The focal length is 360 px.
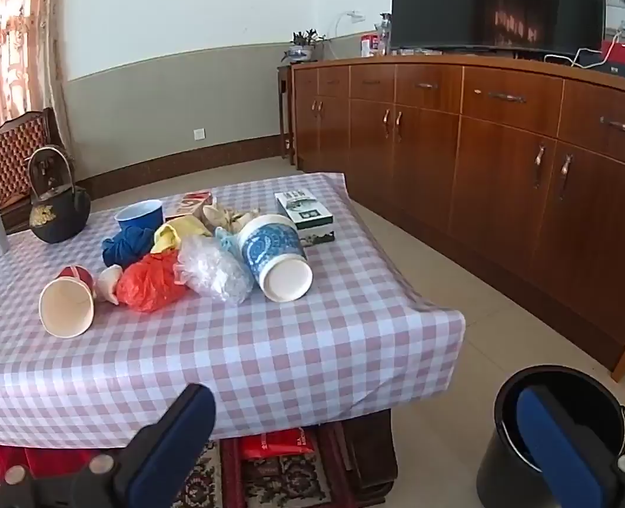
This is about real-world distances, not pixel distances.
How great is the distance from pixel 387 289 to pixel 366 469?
11.79 inches

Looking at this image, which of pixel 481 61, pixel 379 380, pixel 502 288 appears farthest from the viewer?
pixel 502 288

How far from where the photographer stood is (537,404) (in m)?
0.083

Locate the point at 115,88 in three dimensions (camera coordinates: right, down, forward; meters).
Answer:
(-1.530, -1.270, 2.238)

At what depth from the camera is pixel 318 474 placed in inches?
20.75

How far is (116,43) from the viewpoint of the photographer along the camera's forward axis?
2.090 metres

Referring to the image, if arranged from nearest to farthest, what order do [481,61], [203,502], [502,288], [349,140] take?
[203,502] < [481,61] < [502,288] < [349,140]

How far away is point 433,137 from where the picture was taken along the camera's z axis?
1.232 metres

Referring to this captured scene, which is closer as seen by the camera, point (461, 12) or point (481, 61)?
point (481, 61)

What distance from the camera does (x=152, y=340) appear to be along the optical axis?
1.080 feet

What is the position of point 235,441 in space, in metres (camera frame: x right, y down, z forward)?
(-0.146, 0.326, 0.568)

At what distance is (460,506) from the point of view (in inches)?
20.06

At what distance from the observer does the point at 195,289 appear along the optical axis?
0.379 meters

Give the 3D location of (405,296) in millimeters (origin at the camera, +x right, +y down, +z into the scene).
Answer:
(97, 44, 364)

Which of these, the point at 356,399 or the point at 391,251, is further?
the point at 391,251

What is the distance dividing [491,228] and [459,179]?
0.699ft

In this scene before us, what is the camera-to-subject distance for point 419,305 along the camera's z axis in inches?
14.26

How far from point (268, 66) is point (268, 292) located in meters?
2.765

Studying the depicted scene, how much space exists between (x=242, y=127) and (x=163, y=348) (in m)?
2.757

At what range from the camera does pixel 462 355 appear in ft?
2.866

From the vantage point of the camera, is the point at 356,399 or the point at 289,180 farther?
the point at 289,180

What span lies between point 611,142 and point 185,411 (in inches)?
37.98

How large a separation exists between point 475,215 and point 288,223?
0.932m
